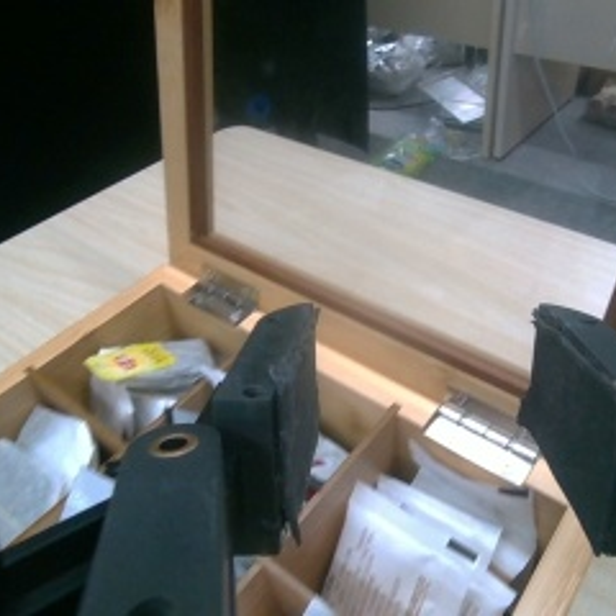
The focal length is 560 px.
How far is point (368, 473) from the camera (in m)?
0.203
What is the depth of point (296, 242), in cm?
24.2
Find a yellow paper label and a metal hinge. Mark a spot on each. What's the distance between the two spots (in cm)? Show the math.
Yellow paper label: pixel (134, 360), depth: about 24.1 cm
Metal hinge: pixel (470, 429), depth: about 19.8 cm
Difference in the image plane: about 13.9 cm
Depth difference = 24.1 - 19.8 = 4.3 cm
Total distance = sqrt(difference in the image plane^2 + depth difference^2) = sqrt(13.9^2 + 4.3^2) = 14.5 cm
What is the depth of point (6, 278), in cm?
40.2
